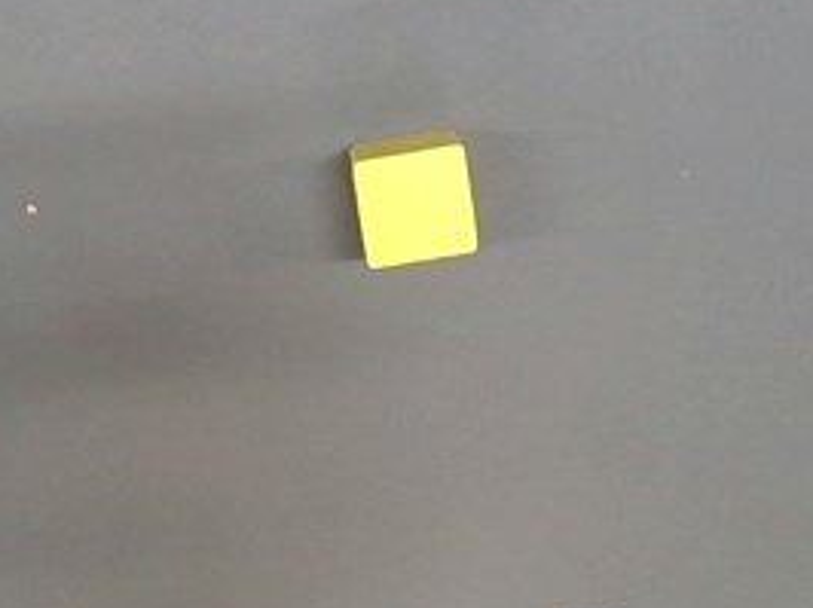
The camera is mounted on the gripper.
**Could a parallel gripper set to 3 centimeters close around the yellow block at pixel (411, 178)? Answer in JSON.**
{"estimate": false}

